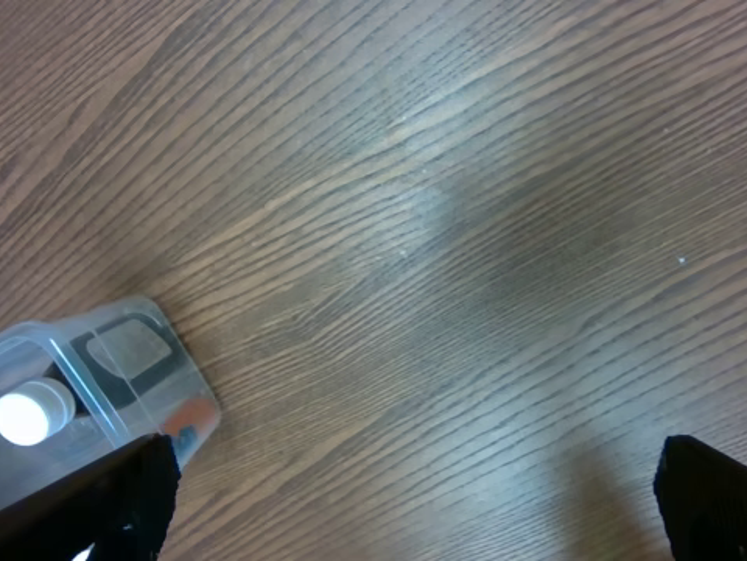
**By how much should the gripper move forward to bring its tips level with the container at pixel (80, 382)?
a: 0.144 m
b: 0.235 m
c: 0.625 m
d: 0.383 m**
a

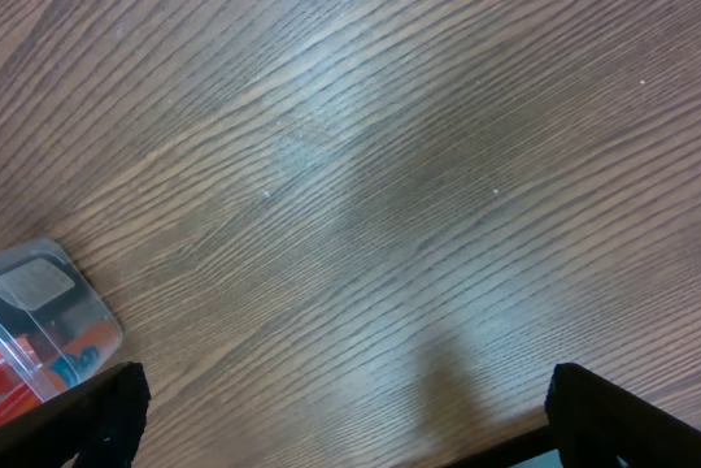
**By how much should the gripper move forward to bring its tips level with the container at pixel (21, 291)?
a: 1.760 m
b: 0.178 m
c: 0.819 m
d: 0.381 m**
b

